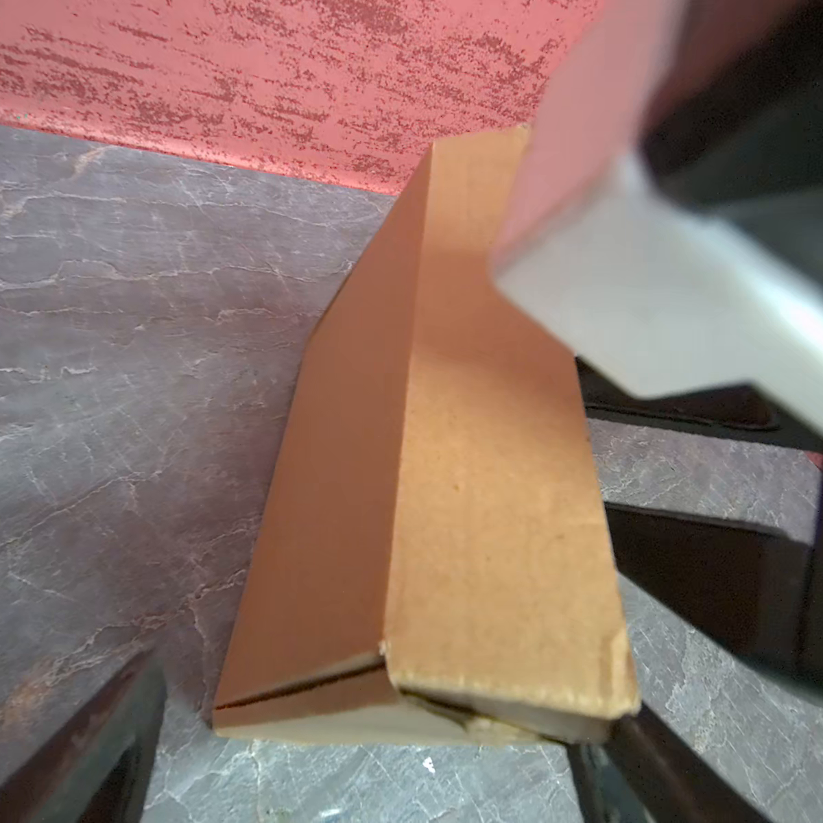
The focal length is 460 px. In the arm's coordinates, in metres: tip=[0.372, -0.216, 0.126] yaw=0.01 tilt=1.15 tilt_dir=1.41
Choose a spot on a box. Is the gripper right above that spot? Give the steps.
Box: pixel (428, 621)
Where the gripper would land: (353, 676)
Gap right in the image ≈ 0.005 m
Gap up in the image ≈ 0.005 m
Image right, in the arm's axes = (cos(yaw), sin(yaw)) = (cos(0.01), sin(0.01)) = (1.000, 0.010)
Image up, in the arm's axes = (-sin(yaw), cos(yaw)) = (-0.010, 1.000)
Move = gap right × image right + gap up × image up = 0.005 × (1.000, 0.010) + 0.005 × (-0.010, 1.000) = (0.005, 0.005) m
New position = tip + move = (0.372, -0.216) + (0.005, 0.005) = (0.377, -0.211) m
Distance to move = √(0.005² + 0.005²) = 0.007 m
Lined up (within 0.02 m)? 0.007 < 0.02, so yes
